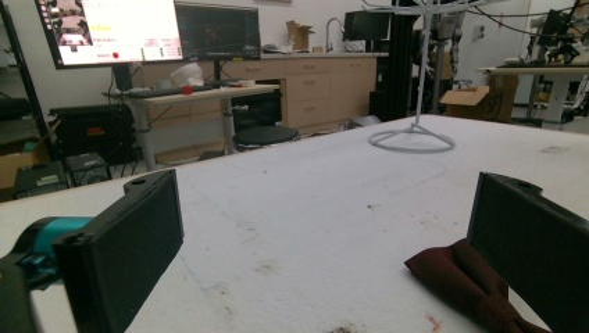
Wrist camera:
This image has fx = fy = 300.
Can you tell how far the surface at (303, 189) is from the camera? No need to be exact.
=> 34 centimetres.
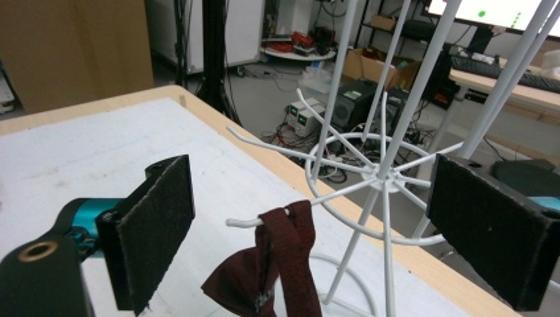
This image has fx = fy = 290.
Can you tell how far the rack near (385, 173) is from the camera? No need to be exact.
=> 17 centimetres.
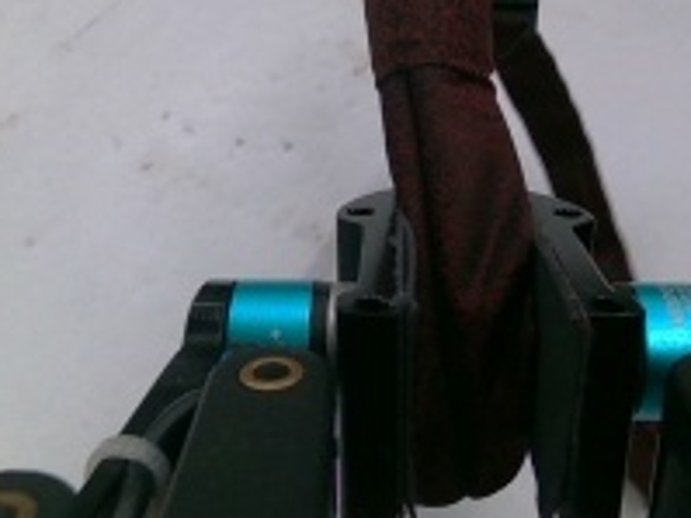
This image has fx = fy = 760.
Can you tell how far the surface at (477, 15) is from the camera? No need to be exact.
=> 9 centimetres.
